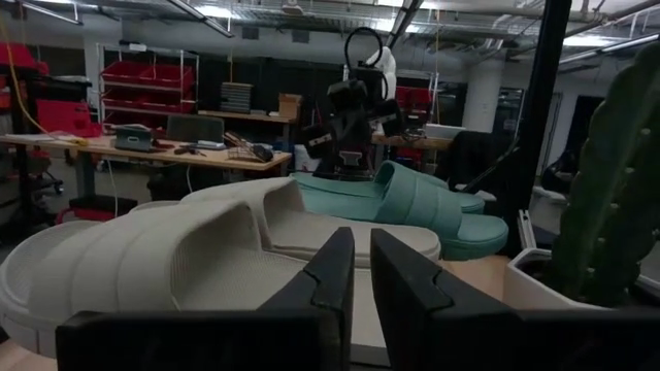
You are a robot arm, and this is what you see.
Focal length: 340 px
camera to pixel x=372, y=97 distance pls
631 mm
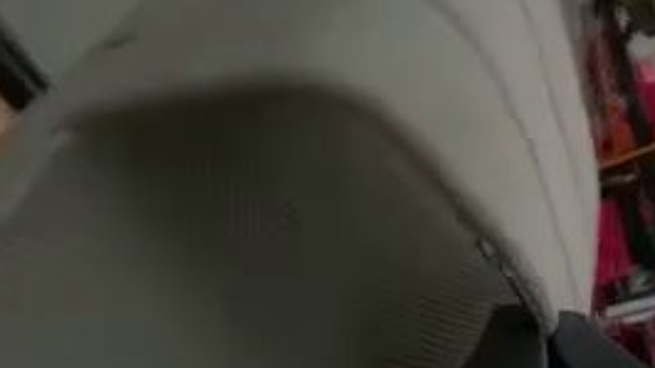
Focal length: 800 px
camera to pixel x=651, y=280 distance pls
2982 mm
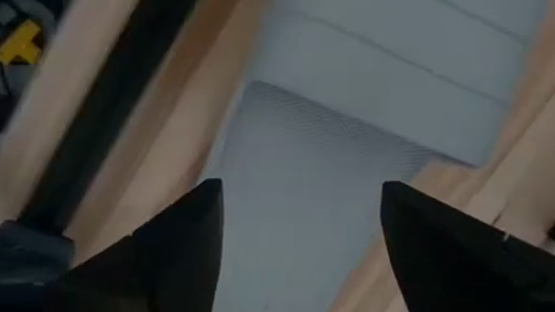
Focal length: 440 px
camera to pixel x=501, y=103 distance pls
153 mm
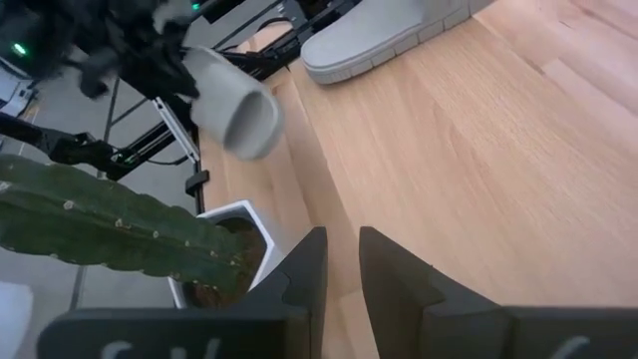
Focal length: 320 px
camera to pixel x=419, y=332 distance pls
62 mm
